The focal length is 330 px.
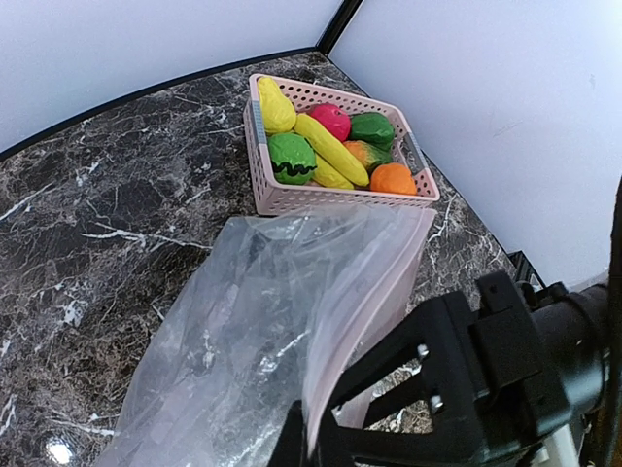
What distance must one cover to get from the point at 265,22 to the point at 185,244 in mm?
467

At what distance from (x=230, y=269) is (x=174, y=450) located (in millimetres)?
204

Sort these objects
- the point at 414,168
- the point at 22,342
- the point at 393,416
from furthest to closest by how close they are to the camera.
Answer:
1. the point at 414,168
2. the point at 393,416
3. the point at 22,342

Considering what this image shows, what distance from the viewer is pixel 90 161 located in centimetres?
37.4

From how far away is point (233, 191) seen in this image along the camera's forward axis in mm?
448

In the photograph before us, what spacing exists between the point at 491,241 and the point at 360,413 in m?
0.643

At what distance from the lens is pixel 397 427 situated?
38.6 cm

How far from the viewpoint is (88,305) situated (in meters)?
0.305

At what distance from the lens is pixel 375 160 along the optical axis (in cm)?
52.7

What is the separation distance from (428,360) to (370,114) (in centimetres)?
52.9

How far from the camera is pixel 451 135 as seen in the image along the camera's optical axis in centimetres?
70.2

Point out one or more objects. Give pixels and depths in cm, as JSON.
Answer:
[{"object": "pink basket", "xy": [330, 199], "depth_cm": 43.5}, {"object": "food", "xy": [330, 146], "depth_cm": 47.4}]

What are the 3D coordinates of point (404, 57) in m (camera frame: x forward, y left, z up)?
(0.674, -0.236, 0.410)

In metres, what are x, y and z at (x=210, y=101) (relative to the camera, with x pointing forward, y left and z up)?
(0.504, 0.152, 0.219)

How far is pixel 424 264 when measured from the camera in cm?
53.9

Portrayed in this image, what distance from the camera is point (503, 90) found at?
1.857 feet

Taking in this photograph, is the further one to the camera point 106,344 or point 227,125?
point 227,125

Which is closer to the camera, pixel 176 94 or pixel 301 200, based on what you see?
pixel 301 200
